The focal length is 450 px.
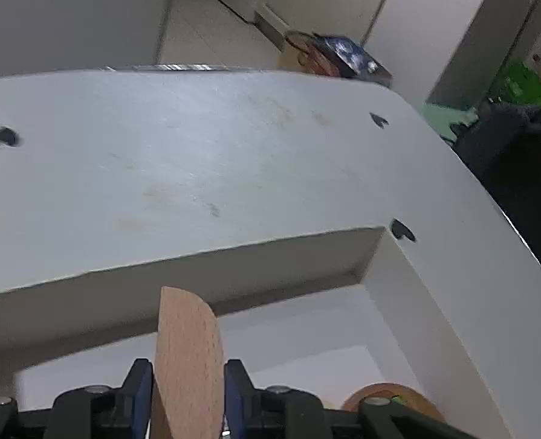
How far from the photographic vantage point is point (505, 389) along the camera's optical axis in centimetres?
32.0

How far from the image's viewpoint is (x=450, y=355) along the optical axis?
271mm

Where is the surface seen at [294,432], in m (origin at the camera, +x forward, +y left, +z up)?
(0.082, -0.006, -0.041)

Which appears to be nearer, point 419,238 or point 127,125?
point 127,125

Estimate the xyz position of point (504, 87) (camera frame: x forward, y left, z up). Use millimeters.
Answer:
(1625, -977, 553)

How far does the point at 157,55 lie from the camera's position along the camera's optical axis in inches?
42.89

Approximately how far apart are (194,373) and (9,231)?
19.1 cm

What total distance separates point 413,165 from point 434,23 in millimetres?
1339

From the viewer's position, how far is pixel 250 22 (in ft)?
8.377

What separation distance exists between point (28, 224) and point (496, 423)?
13.00 inches

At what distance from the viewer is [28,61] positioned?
89.3cm

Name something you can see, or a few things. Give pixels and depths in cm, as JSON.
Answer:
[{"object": "white open box", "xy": [190, 272], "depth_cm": 23.8}, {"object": "flat brown wooden paddle", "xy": [186, 383], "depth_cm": 13.4}]

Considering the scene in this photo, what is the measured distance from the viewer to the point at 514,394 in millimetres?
321

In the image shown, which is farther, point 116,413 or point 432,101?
point 432,101

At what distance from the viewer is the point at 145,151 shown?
0.351m

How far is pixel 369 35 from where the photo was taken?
1.834 metres

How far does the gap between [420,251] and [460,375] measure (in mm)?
145

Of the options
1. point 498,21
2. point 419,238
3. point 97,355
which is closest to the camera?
point 97,355
